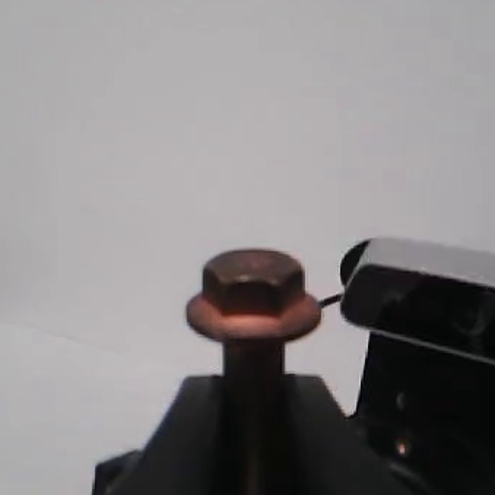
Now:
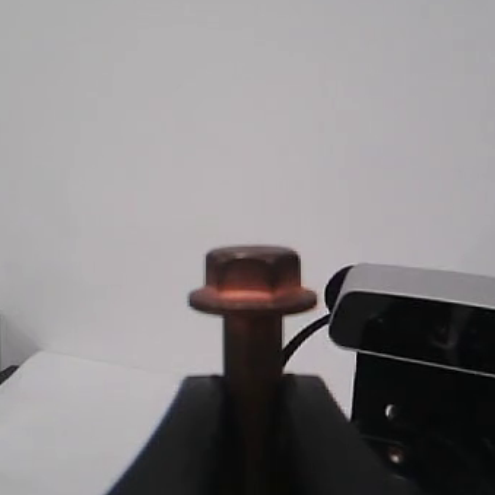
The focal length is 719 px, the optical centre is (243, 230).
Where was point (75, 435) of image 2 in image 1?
[21, 407]
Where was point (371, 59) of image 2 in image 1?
[368, 47]
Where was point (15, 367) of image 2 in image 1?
out of view
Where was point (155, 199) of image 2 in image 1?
[129, 169]
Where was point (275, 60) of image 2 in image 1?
[269, 38]
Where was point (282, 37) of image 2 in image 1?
[279, 14]
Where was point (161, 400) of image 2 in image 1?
[115, 379]
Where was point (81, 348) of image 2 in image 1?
[33, 319]
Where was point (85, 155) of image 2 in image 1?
[59, 116]
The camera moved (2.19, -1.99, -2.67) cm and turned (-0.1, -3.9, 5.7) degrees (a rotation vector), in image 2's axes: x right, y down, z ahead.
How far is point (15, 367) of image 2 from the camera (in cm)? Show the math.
Match in image 1: out of view, so can't triangulate
Depth by eye ≈ 81.2 cm
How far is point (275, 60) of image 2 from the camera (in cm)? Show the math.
Match in image 1: (269, 38)
Lens distortion: small
Without the rotation = (269, 38) rotated by (0.1, 3.9, -5.7) degrees = (299, 32)
Shift in y = 32 - 60 = -28 px
Pixels from centre = 32 - 230 = -198 px
Depth = (focal length × move down - pixels from centre × move ahead) / shift = (719 × (-1.99) - (-198) × (-2.67)) / (-28) = (-1430.81 - 528.66) / (-28) = -1959.47 / (-28) = 70.0 cm
